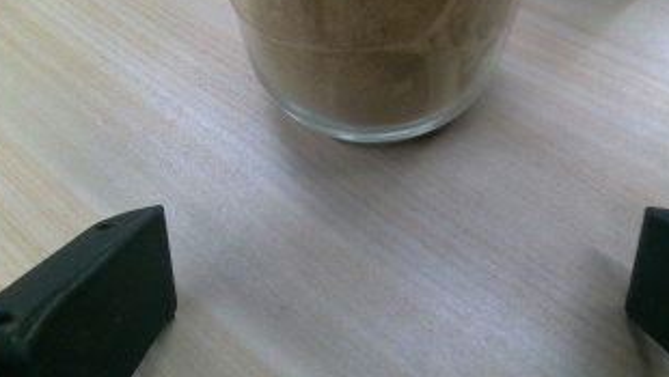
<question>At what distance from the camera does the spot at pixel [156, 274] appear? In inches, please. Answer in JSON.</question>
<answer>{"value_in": 3.6}</answer>
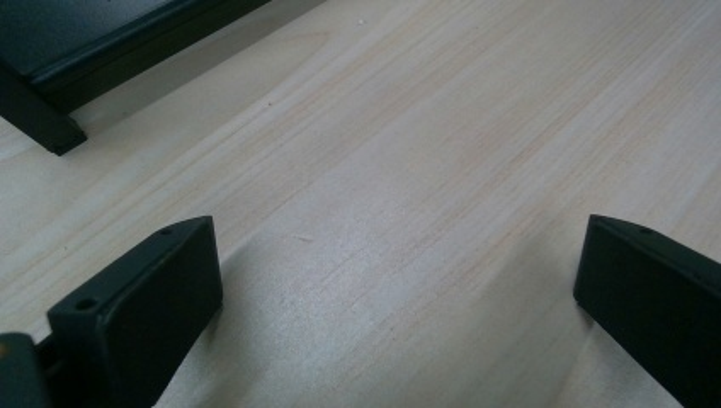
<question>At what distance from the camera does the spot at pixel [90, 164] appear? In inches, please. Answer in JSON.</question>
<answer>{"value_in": 6.3}</answer>
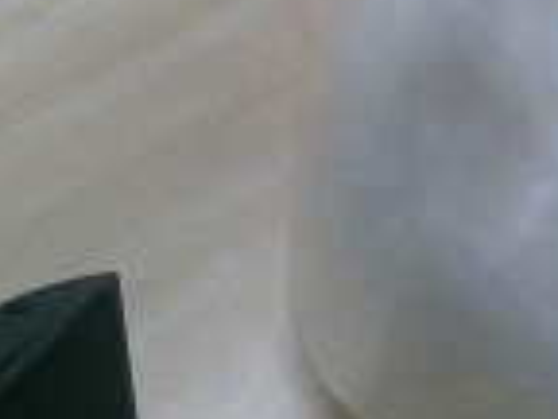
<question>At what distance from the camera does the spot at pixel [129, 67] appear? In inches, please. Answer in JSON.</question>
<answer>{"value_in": 6.9}</answer>
